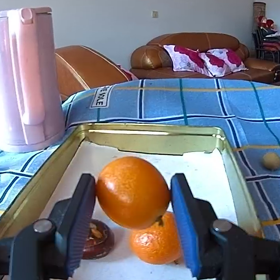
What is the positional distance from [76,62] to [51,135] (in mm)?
1033

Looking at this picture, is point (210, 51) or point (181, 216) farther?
point (210, 51)

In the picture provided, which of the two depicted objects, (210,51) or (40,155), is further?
(210,51)

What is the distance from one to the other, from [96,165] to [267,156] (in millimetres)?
232

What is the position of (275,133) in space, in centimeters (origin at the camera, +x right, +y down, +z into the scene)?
(24.0, -0.8, 37.8)

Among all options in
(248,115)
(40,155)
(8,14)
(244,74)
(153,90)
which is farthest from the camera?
(244,74)

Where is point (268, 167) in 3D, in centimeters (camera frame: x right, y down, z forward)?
(17.6, 4.1, 29.5)

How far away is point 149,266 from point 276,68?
3743 millimetres

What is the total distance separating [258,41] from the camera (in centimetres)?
355.8

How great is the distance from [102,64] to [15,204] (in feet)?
4.05

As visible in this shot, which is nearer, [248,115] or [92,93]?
[248,115]

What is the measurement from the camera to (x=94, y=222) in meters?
0.20

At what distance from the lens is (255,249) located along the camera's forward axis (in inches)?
2.85

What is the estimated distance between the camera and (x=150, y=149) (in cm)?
33.4

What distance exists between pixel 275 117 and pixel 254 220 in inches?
12.38

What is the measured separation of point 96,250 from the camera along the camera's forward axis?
17.7 centimetres

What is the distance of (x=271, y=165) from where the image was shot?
0.960ft

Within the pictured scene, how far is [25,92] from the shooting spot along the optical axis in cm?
28.1

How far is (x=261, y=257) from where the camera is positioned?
0.07 metres

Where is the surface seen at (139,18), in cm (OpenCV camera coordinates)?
(0.3, -145.1, 263.4)

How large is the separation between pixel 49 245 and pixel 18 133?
32.4cm

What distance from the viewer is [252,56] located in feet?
12.82

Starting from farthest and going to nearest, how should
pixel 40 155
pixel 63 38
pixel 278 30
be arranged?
pixel 278 30, pixel 63 38, pixel 40 155
